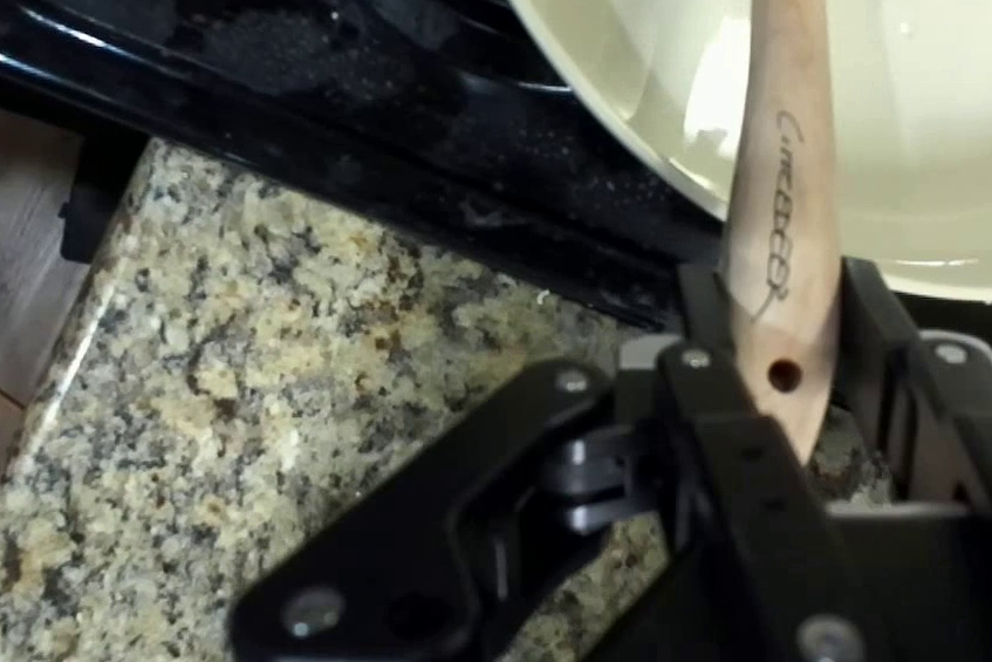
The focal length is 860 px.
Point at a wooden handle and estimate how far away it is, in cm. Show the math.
Pixel: (784, 265)
Edges: (741, 140), (833, 140)
Size in pixels = 833 - 741 = 92 px
Physical size ~ 1.9 cm
Depth = focal length * physical size / size in pixels = 860 * 1.9 / 92 = 17.8 cm
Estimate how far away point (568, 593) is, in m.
0.311
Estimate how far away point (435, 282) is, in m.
0.301
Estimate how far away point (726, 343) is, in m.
0.137
